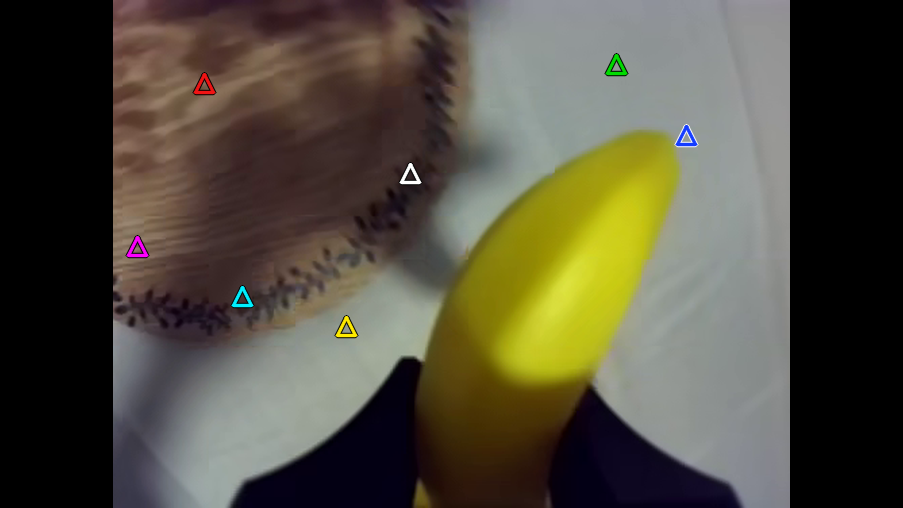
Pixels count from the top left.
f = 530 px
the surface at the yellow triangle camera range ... 32.4 cm
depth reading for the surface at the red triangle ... 26.3 cm
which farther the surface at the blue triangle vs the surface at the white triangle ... the surface at the blue triangle
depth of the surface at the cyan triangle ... 29.1 cm
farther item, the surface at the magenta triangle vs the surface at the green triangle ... the surface at the green triangle
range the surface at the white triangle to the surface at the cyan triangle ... 12.3 cm
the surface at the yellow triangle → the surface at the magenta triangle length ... 14.0 cm
